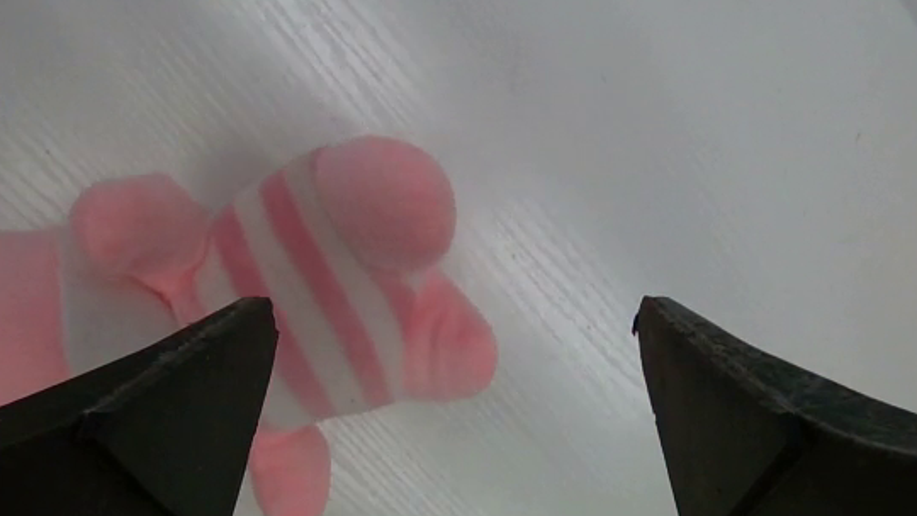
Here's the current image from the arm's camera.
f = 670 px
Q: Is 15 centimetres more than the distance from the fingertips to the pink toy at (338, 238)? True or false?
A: True.
